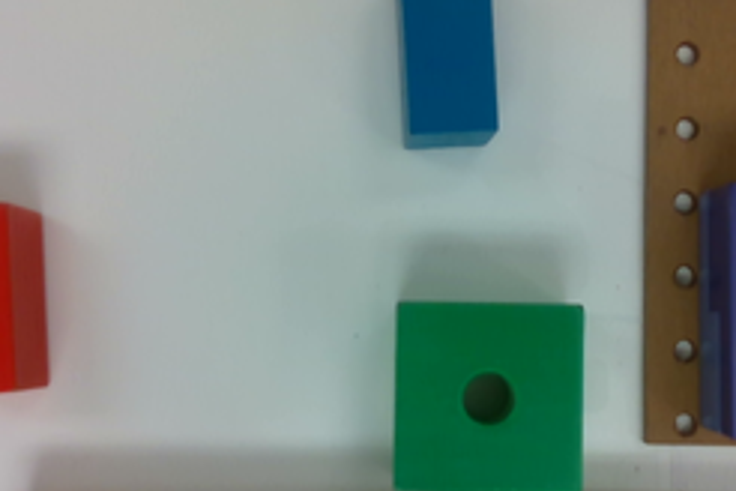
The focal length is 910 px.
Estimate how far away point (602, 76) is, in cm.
31.8
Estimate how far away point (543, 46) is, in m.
0.318
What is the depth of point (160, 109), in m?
0.317
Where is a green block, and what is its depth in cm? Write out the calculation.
Location: (489, 372)
Opposite edges: (396, 398), (581, 398)
Span in the image = 581 - 396 = 185 px
Real span ~ 5.8 cm
Depth = focal length * real span / span in the image = 910 * 5.8 / 185 = 28.5 cm
